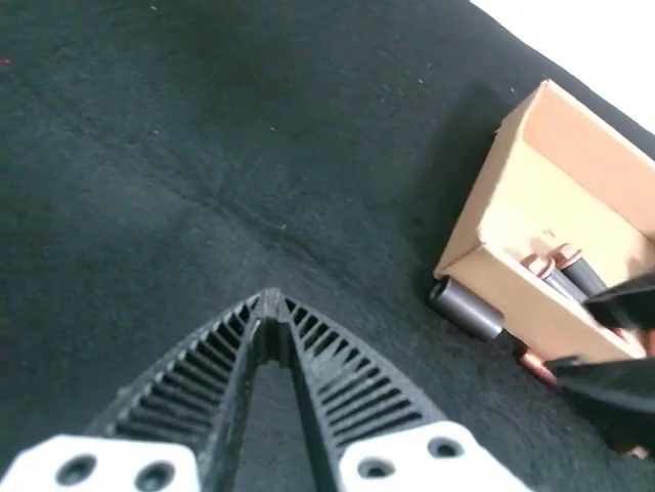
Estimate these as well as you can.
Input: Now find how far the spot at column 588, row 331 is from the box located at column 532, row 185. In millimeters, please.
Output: The estimated distance from the spot at column 588, row 331 to the box located at column 532, row 185 is 119 millimeters.
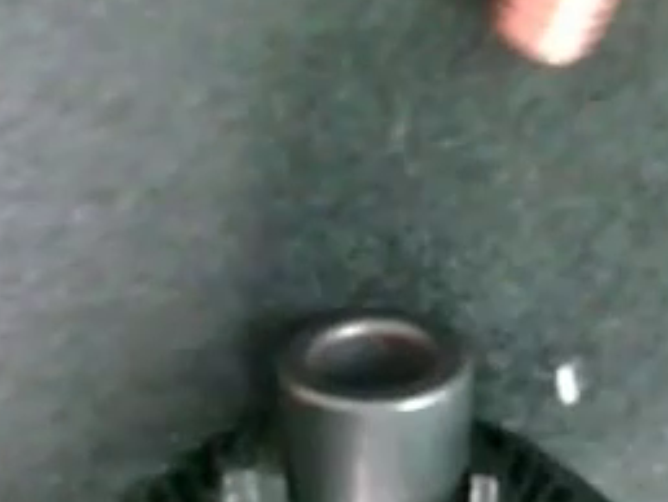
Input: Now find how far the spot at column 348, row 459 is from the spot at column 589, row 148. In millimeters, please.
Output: The estimated distance from the spot at column 348, row 459 to the spot at column 589, row 148 is 36 millimeters.
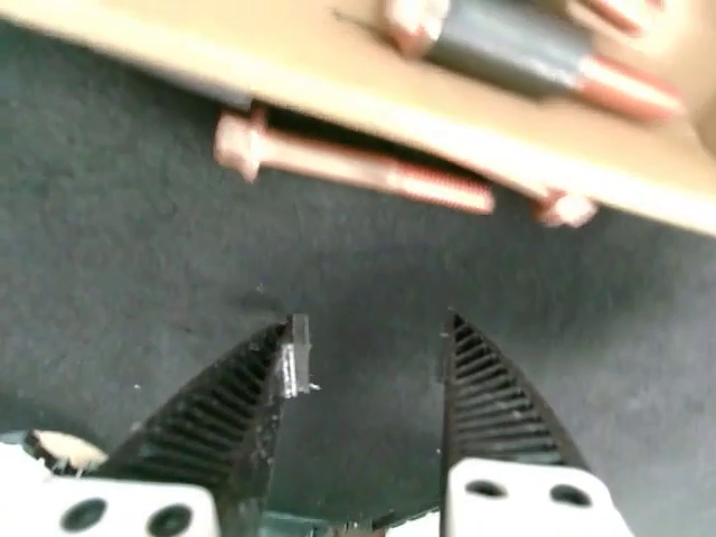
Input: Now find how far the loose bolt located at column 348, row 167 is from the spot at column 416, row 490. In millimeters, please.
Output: The estimated distance from the loose bolt located at column 348, row 167 to the spot at column 416, row 490 is 162 millimeters.
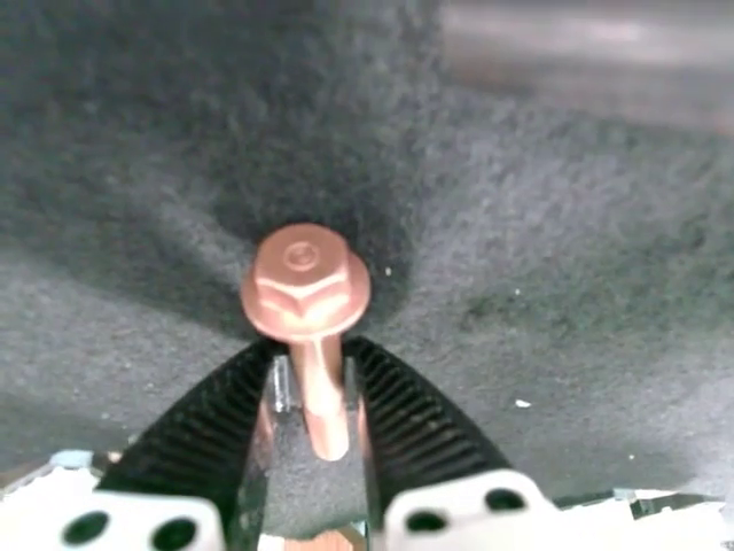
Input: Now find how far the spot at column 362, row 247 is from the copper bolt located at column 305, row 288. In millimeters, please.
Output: The estimated distance from the spot at column 362, row 247 to the copper bolt located at column 305, row 288 is 23 millimeters.
